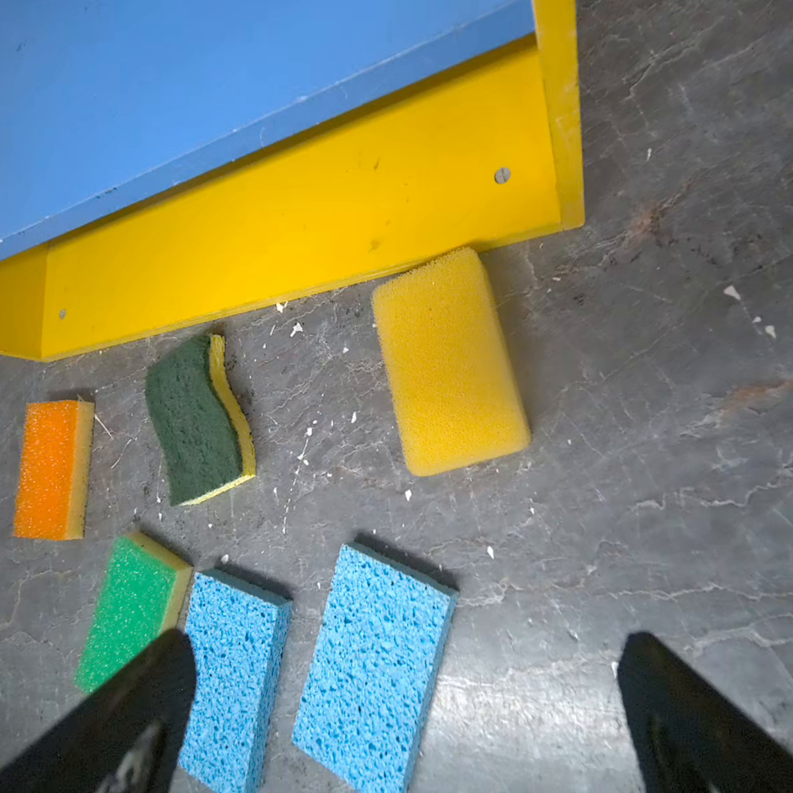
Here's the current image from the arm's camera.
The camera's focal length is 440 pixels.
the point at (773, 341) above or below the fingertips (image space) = above
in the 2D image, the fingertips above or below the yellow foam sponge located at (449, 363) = below
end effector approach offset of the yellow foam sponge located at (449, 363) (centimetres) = 17.5
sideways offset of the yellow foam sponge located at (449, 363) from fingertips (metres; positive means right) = 0.018
